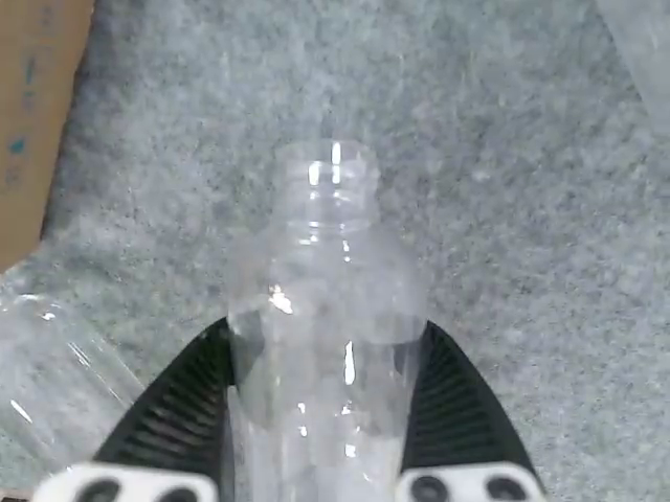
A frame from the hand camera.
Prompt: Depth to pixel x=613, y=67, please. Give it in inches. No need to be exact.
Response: 6 inches.

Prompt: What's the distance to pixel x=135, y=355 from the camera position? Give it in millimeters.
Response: 195 millimeters.

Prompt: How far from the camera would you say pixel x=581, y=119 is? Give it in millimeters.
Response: 165 millimeters.

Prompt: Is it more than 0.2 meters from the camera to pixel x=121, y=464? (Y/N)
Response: N.

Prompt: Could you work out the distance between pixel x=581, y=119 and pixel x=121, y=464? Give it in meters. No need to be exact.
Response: 0.17 meters.

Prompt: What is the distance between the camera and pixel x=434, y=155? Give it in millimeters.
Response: 168 millimeters.

